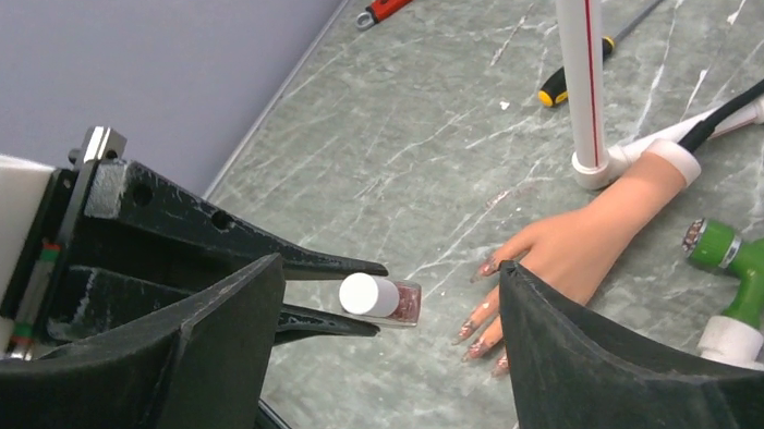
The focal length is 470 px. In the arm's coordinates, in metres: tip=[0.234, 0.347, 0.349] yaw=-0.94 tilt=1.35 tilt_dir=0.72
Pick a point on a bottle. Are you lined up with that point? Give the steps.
Bottle: pixel (379, 299)
Where the gripper would land if lowered straight down: (550, 382)
Offset right in the picture ≈ -0.023 m
Offset up in the picture ≈ 0.002 m
Picture right, in the arm's axes = (cos(yaw), sin(yaw)) = (cos(-0.94), sin(-0.94)) = (0.590, -0.808)
Picture up, in the arm's axes = (-sin(yaw), cos(yaw)) = (0.808, 0.590)
Move = offset right · picture right + offset up · picture up = -0.023 · (0.590, -0.808) + 0.002 · (0.808, 0.590) = (-0.012, 0.020) m
New position = tip + move = (0.234, 0.347) + (-0.012, 0.020) = (0.222, 0.367) m
Distance to move = √((-0.012)² + 0.020²) = 0.023 m
Lined up (within 0.02 m)? 0.023 ≥ 0.02, so no
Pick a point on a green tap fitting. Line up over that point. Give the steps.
Green tap fitting: pixel (716, 248)
Where the gripper would land if lowered straight down: (550, 382)
Offset right in the picture ≈ 0.151 m
Offset up in the picture ≈ 0.094 m
Picture right, in the arm's axes = (cos(yaw), sin(yaw)) = (cos(-0.94), sin(-0.94)) = (0.590, -0.808)
Picture up, in the arm's axes = (-sin(yaw), cos(yaw)) = (0.808, 0.590)
Move = offset right · picture right + offset up · picture up = 0.151 · (0.590, -0.808) + 0.094 · (0.808, 0.590) = (0.165, -0.067) m
New position = tip + move = (0.234, 0.347) + (0.165, -0.067) = (0.399, 0.280) m
Distance to move = √(0.165² + (-0.067)²) = 0.178 m
Lined up before moving (within 0.02 m)? 0.178 ≥ 0.02, so no
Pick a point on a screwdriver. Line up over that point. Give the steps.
Screwdriver: pixel (553, 93)
Where the gripper would land if lowered straight down: (550, 382)
Offset right in the picture ≈ 0.047 m
Offset up in the picture ≈ 0.293 m
Picture right, in the arm's axes = (cos(yaw), sin(yaw)) = (cos(-0.94), sin(-0.94)) = (0.590, -0.808)
Picture up, in the arm's axes = (-sin(yaw), cos(yaw)) = (0.808, 0.590)
Move = offset right · picture right + offset up · picture up = 0.047 · (0.590, -0.808) + 0.293 · (0.808, 0.590) = (0.264, 0.135) m
New position = tip + move = (0.234, 0.347) + (0.264, 0.135) = (0.498, 0.482) m
Distance to move = √(0.264² + 0.135²) = 0.297 m
Lined up before moving (within 0.02 m)? 0.297 ≥ 0.02, so no
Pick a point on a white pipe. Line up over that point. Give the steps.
White pipe: pixel (585, 44)
Where the gripper would land if lowered straight down: (550, 382)
Offset right in the picture ≈ 0.077 m
Offset up in the picture ≈ 0.170 m
Picture right, in the arm's axes = (cos(yaw), sin(yaw)) = (cos(-0.94), sin(-0.94)) = (0.590, -0.808)
Picture up, in the arm's axes = (-sin(yaw), cos(yaw)) = (0.808, 0.590)
Move = offset right · picture right + offset up · picture up = 0.077 · (0.590, -0.808) + 0.170 · (0.808, 0.590) = (0.183, 0.038) m
New position = tip + move = (0.234, 0.347) + (0.183, 0.038) = (0.417, 0.385) m
Distance to move = √(0.183² + 0.038²) = 0.187 m
Lined up before moving (within 0.02 m)? 0.187 ≥ 0.02, so no
